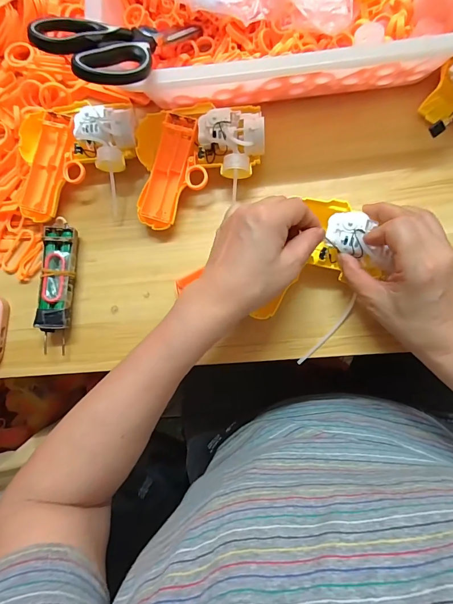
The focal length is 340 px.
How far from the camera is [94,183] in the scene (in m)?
0.397

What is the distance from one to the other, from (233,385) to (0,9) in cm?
58.6

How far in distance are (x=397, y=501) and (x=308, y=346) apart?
158mm

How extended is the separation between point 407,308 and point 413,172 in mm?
165

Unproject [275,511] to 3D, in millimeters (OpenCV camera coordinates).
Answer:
(32, 135, 221)

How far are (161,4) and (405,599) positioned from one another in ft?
1.701

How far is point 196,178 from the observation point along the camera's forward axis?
0.359 metres

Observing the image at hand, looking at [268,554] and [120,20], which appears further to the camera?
[120,20]

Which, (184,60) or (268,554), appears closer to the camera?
(268,554)

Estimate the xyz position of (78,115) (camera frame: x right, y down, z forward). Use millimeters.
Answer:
(-158, -198, 365)

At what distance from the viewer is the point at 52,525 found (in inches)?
9.39

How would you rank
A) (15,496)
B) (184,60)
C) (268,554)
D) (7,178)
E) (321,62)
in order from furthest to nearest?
1. (7,178)
2. (184,60)
3. (321,62)
4. (15,496)
5. (268,554)

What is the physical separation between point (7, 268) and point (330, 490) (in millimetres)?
400

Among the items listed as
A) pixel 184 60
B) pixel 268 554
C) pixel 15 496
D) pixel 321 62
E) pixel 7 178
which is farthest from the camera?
pixel 7 178

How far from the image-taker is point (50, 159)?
0.379m

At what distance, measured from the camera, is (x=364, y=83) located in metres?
0.347

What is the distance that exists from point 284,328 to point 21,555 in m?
0.270

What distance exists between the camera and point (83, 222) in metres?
0.393

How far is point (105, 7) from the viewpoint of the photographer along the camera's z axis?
0.332 meters

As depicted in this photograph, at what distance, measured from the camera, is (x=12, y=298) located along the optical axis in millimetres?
396

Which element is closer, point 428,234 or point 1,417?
point 428,234

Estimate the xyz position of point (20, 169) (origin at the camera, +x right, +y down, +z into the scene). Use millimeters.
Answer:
(-233, -149, 388)

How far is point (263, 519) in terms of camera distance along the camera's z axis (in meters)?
0.215
